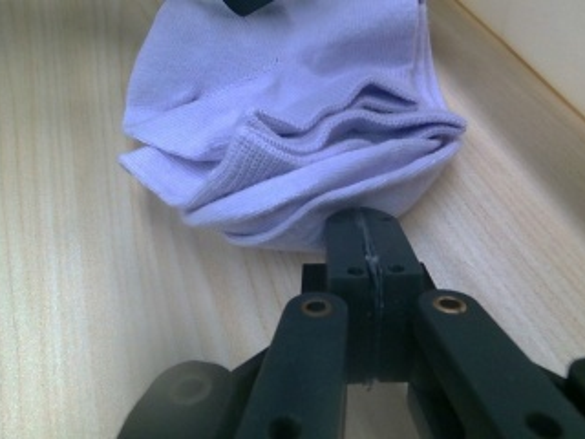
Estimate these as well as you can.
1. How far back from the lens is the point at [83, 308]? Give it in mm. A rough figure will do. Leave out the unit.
122
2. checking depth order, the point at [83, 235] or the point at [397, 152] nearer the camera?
point at [397, 152]
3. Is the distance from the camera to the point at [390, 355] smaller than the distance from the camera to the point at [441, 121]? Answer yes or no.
Yes
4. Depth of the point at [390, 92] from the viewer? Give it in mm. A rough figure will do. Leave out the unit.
105
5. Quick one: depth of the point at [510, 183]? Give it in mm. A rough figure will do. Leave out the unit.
116
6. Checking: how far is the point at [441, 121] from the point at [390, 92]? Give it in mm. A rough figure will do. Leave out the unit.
18
